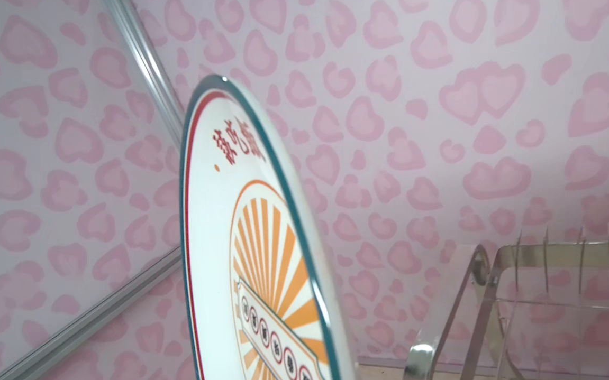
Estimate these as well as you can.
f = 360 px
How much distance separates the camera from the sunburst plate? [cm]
17.1
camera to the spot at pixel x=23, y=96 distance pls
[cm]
63.8
